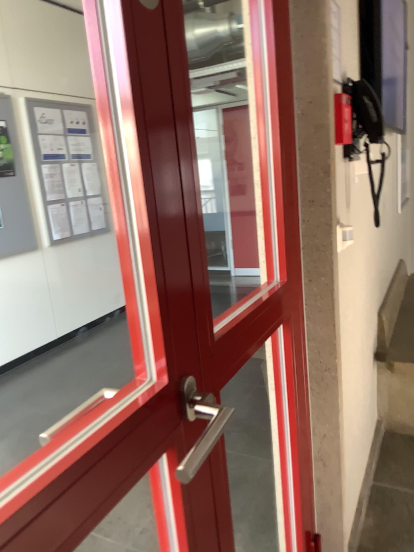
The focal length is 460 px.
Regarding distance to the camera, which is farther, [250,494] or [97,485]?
[250,494]

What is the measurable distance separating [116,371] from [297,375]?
2.47 meters

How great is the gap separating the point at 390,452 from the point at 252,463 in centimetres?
66

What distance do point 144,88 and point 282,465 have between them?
1064mm

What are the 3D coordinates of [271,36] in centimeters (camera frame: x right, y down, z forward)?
(14, -54, 103)

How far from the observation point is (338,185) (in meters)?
1.54

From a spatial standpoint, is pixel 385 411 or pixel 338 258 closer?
pixel 338 258

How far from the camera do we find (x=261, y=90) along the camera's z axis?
3.48 ft

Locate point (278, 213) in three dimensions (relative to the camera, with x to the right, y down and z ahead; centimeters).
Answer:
(17, -15, 110)

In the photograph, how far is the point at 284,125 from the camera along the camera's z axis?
110cm

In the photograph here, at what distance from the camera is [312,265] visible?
1232mm

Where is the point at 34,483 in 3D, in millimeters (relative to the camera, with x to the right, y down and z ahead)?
(-169, 203, 445)

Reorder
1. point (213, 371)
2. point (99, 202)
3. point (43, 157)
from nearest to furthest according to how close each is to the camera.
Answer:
point (213, 371) < point (43, 157) < point (99, 202)

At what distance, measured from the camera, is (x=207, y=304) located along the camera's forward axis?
2.37 ft

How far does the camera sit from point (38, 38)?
3.78 metres

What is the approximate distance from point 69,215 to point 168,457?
12.2ft

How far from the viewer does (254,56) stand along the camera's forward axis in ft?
3.48

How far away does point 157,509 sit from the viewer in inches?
28.7

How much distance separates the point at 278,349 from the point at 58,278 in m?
3.23

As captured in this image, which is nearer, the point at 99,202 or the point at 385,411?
the point at 385,411

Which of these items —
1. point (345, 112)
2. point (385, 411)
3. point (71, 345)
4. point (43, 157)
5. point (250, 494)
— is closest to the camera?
point (345, 112)

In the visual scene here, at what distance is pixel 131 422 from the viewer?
57 centimetres

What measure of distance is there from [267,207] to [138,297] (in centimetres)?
57
